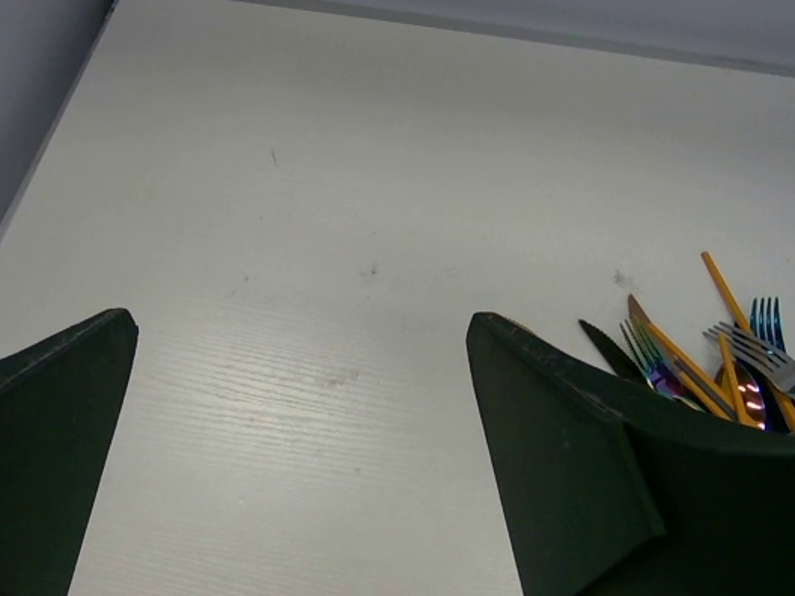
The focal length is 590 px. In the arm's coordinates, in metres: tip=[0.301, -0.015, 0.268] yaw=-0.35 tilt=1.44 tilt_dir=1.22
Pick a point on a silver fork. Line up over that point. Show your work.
Silver fork: at (752, 351)
Going straight down, the gripper lands at: (297, 498)
Offset right in the image: about 0.319 m
Offset up in the image: about 0.098 m
Image right, in the arm's axes = (cos(yaw), sin(yaw)) = (cos(-0.35), sin(-0.35)) = (0.939, -0.343)
Image up, in the arm's axes = (-sin(yaw), cos(yaw)) = (0.343, 0.939)
Move = offset right * image right + offset up * image up = 0.319 * (0.939, -0.343) + 0.098 * (0.343, 0.939) = (0.333, -0.017) m
Goal = tip + move = (0.301, -0.015) + (0.333, -0.017) = (0.634, -0.032) m
Length of the move = sqrt(0.333^2 + (-0.017)^2) = 0.333 m
Lined up before the move (within 0.02 m)? 0.333 >= 0.02, so no
